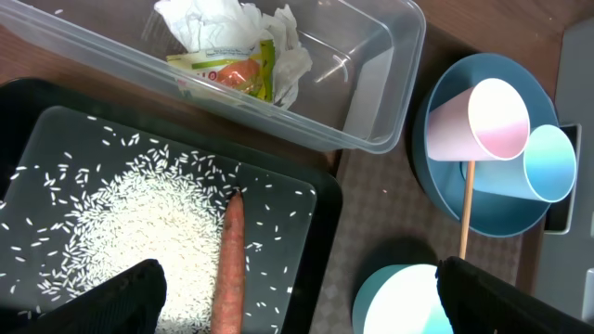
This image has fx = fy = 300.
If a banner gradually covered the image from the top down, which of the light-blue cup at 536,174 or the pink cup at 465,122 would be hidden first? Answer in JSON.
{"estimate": "the pink cup"}

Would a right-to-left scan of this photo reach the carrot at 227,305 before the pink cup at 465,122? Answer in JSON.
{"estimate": "no"}

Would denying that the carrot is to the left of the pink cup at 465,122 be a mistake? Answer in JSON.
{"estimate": "yes"}

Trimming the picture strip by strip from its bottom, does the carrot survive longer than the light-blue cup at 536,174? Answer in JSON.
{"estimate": "no"}

